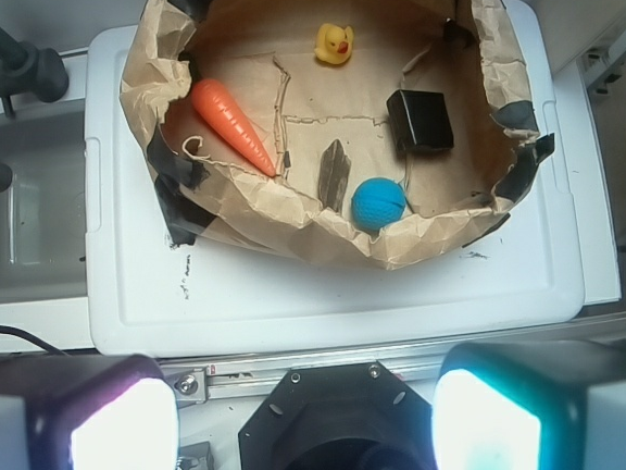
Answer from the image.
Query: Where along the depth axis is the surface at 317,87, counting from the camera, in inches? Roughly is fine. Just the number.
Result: 12
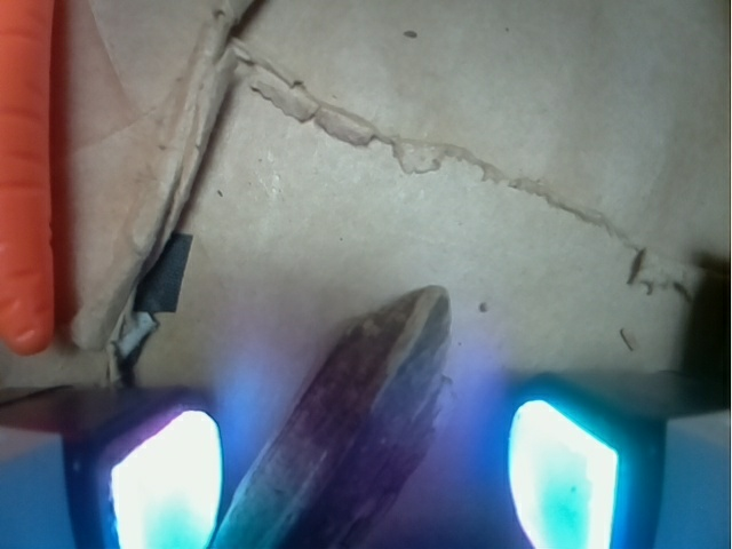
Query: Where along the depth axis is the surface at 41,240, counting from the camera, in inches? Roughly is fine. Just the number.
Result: 2
